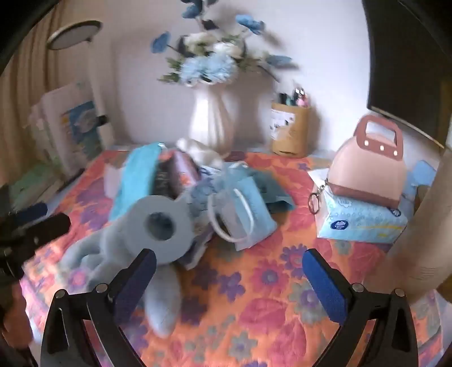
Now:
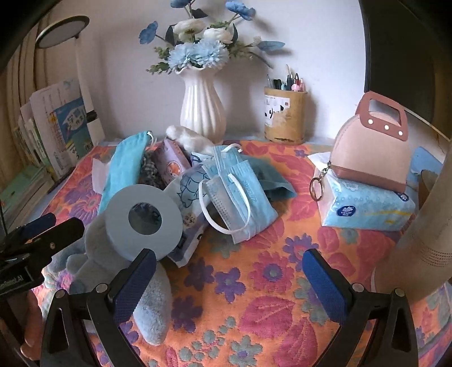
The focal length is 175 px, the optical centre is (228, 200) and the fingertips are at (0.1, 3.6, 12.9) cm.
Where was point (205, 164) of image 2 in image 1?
[214, 179]
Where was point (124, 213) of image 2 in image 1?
[141, 220]
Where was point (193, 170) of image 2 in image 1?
[203, 183]
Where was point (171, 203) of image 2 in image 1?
[182, 213]
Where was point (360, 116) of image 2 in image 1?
[356, 138]
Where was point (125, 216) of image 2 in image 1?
[142, 223]
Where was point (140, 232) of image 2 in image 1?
[156, 238]
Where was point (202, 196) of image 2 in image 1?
[211, 207]
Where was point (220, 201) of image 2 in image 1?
[226, 213]
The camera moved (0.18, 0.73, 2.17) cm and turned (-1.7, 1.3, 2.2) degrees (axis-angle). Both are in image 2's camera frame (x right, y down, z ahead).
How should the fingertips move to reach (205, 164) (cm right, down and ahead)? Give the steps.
Same point in image 1: (214, 179)
Lens distortion: small
With the camera's turn undone = (214, 179) rotated by (1.7, -1.3, -2.2) degrees = (209, 174)
Disparity in y = 174 − 164 = 10 px
Pixels from centre = 174 − 200 = -26 px
Depth = (focal length × move down − pixels from centre × move ahead) / disparity = (175 × 0.73 − (-26) × 2.17) / 10 = (127.75 − (-56.42)) / 10 = 184.17 / 10 = 18.4 cm
Right of the camera = (x − centre x) × depth / focal length = (205 − 228) × 18.4 / 175 = -2.4 cm
Down from the camera = (y − centre y) × depth / focal length = (164 − 200) × 18.4 / 175 = -3.8 cm
From the fingertips = (right, down, depth) − fingertips = (-2.4, -3.8, 18.4) − (0.1, 3.6, 12.9) = (-2.5, -7.4, 5.5) cm
If I closed now, would that point be between the fingertips? no
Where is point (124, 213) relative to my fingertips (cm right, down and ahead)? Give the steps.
Same point in image 1: (141, 220)
Lens distortion: too large to triangulate
Estimated depth ≈ 12.2 cm
Right of the camera ≈ -8.3 cm
Down from the camera ≈ 1.1 cm
From the fingertips = (right, down, depth) − fingertips = (-8.3, 1.1, 12.2) − (0.1, 3.6, 12.9) = (-8.4, -2.5, -0.7) cm
If I closed now, would that point be between the fingertips? no
